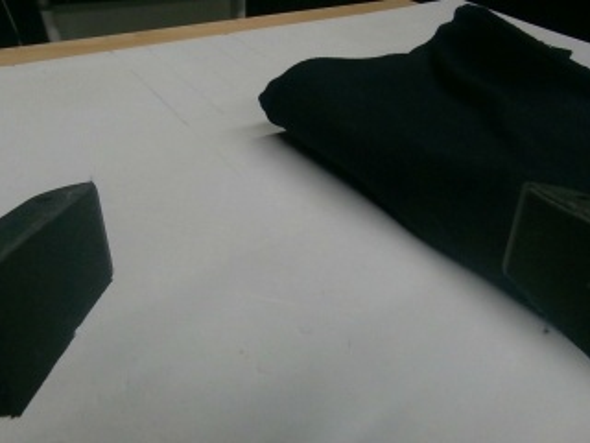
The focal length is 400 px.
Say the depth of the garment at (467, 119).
around 27.9 cm

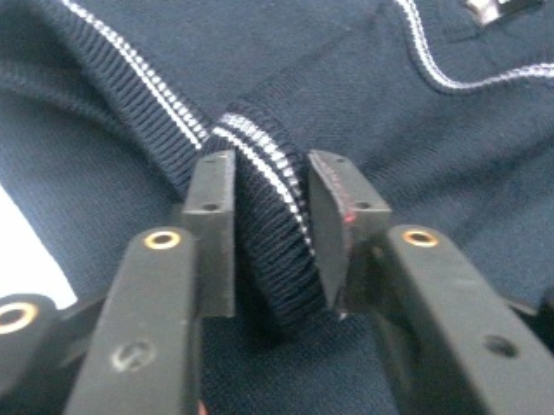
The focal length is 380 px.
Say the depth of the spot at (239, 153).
around 11.0 cm

